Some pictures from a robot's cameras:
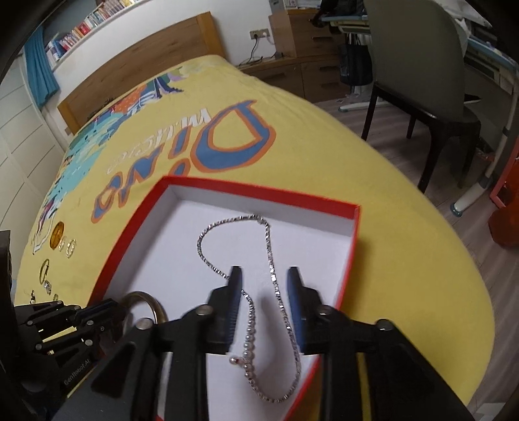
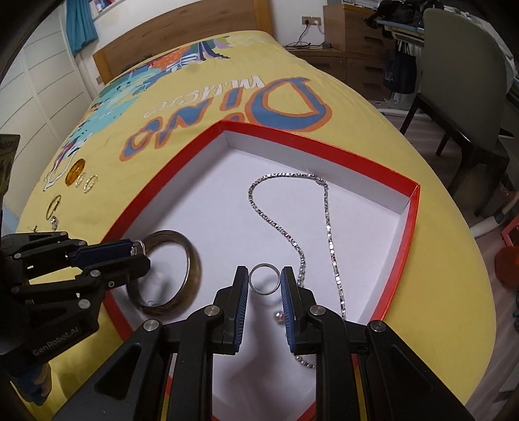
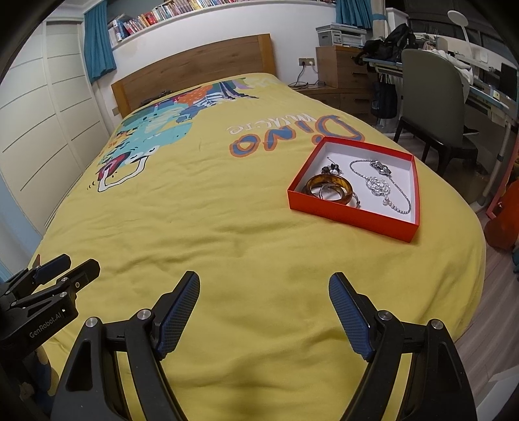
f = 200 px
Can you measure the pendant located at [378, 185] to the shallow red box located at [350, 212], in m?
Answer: 0.121
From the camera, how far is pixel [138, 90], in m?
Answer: 1.307
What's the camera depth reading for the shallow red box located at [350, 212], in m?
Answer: 0.259
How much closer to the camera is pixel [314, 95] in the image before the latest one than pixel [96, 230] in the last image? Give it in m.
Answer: 0.078
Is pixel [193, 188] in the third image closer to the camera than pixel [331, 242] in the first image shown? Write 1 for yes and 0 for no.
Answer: 0
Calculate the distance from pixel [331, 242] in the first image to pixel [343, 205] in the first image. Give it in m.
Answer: 0.036
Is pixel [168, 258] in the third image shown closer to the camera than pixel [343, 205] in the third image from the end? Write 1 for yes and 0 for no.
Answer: 0
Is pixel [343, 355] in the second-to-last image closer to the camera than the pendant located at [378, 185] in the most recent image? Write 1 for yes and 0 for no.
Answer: 1
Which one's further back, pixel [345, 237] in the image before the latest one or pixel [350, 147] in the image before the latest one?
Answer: pixel [350, 147] in the image before the latest one
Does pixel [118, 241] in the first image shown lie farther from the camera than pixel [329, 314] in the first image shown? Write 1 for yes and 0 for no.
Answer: 1
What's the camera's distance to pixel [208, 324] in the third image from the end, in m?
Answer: 0.074
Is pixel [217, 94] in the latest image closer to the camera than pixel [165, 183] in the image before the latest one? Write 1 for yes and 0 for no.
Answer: 0
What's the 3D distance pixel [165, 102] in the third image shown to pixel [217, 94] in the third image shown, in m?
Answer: 0.446
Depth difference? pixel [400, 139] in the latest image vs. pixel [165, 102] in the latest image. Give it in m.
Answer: 0.208
